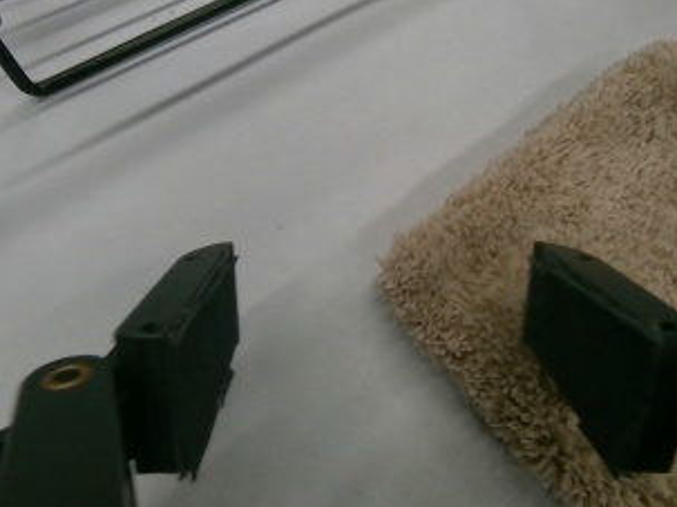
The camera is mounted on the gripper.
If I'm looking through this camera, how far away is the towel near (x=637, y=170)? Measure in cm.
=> Looks like 13.5 centimeters.
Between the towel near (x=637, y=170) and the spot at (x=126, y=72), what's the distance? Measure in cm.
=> Best guess: 15.7 centimeters.
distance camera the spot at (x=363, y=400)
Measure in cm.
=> Looks like 11.8 centimeters.
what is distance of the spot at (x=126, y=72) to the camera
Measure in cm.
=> Close to 15.5 centimeters.
